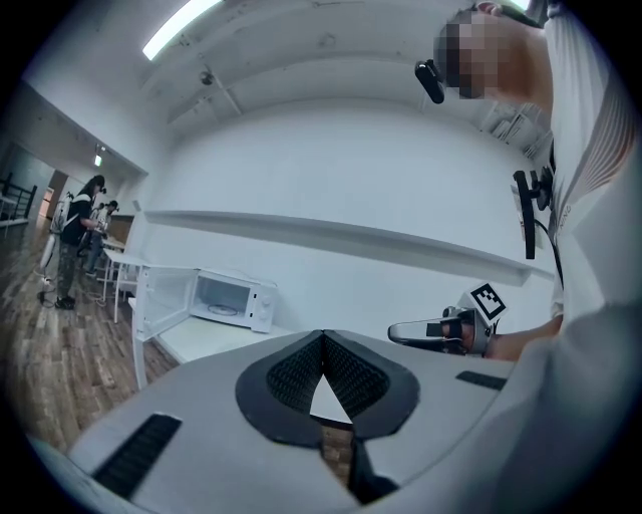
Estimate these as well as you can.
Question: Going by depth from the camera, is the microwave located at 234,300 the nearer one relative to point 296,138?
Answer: Yes

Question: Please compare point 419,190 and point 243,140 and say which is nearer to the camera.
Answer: Point 419,190

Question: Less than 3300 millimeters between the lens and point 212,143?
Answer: Yes

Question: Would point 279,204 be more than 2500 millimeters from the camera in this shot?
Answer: No

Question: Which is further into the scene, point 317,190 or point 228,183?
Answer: Point 228,183

